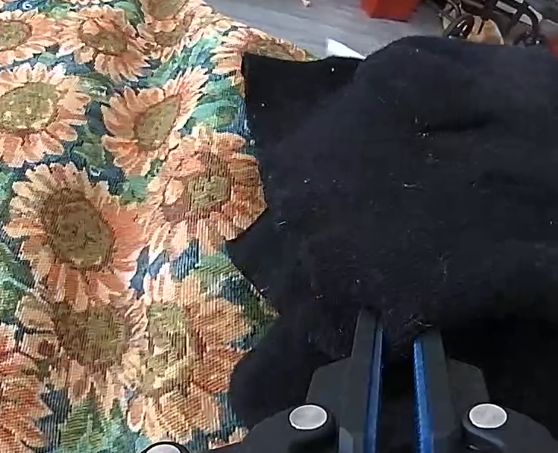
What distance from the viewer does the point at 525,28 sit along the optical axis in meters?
1.932

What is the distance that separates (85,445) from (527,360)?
0.181 meters

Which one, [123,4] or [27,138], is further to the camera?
[123,4]

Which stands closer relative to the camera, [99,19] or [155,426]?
[155,426]

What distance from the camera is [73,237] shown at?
230mm

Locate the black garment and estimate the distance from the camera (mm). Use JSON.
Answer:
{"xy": [461, 202], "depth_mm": 142}

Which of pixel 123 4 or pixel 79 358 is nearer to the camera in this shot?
pixel 79 358

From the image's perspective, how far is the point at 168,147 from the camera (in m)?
0.264

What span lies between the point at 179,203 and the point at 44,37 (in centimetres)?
18.8

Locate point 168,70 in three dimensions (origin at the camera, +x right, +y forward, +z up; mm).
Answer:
(-86, 327, 112)

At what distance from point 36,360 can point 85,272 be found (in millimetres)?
57

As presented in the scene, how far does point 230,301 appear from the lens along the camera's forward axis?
7.71 inches

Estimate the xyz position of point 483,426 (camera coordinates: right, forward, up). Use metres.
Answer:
(0.035, 0.072, -0.037)

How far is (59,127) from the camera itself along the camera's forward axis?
25.2 cm

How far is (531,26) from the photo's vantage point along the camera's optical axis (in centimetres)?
187.4

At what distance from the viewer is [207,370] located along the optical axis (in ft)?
0.585

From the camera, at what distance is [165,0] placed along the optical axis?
15.49 inches

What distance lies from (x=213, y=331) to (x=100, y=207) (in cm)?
11.1
